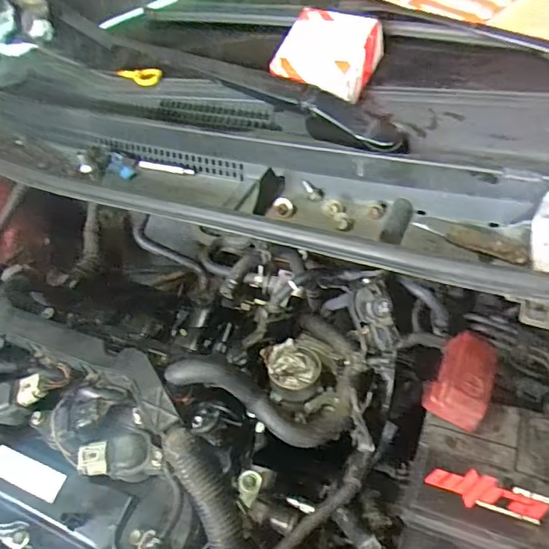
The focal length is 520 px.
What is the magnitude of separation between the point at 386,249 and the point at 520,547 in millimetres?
242

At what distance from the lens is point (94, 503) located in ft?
1.607

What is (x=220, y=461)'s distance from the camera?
49.8 cm

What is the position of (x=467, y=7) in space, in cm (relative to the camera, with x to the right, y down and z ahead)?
(19.8, -27.3, 53.3)

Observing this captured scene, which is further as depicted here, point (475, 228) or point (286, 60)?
point (286, 60)

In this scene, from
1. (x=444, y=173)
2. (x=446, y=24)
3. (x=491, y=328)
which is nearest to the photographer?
(x=444, y=173)

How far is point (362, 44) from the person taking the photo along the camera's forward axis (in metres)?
0.536

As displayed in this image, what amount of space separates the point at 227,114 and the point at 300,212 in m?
0.180

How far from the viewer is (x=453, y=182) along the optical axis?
1.543 feet

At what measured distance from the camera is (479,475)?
15.92 inches

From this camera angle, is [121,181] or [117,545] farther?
[121,181]

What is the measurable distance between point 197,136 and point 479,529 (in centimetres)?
45.5

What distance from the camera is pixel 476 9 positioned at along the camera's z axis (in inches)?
20.95

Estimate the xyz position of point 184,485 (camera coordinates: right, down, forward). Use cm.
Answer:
(-7.7, 18.1, 44.7)

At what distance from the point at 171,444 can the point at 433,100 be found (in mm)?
424

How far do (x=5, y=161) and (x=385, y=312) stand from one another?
0.523 meters

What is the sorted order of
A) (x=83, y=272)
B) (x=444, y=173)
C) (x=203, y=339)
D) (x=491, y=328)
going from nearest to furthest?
(x=444, y=173)
(x=491, y=328)
(x=203, y=339)
(x=83, y=272)

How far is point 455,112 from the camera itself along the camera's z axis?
0.526 m

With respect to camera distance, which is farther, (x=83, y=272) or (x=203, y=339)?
(x=83, y=272)

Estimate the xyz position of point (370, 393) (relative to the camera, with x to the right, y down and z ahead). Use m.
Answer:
(0.102, 0.126, 0.552)

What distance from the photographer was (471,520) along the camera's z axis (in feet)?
1.282

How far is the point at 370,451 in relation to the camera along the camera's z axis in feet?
1.752

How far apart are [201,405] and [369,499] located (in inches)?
13.13
